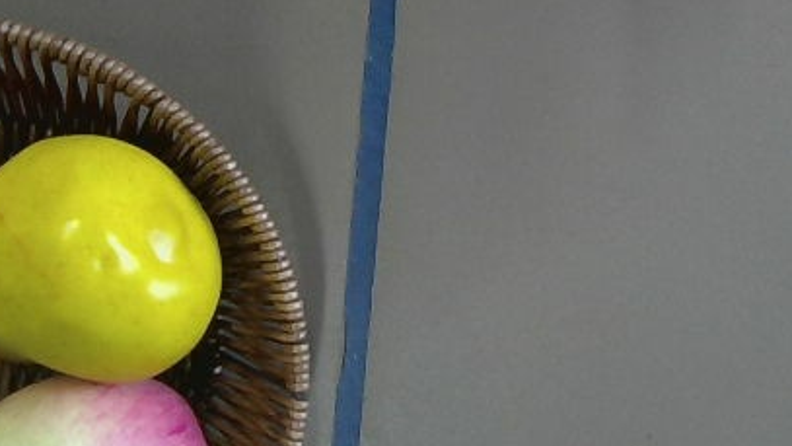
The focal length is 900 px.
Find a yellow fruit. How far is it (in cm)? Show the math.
Pixel: (92, 248)
Edges: (65, 373), (122, 142)
Size in pixels = sqrt((122 - 65)^2 + (373 - 142)^2) = 238 px
Physical size ≈ 6.9 cm
Depth = focal length * physical size / size in pixels = 900 * 6.9 / 238 = 26.1 cm
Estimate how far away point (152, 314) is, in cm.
25.8
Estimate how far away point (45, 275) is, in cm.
24.6
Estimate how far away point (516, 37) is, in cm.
32.7
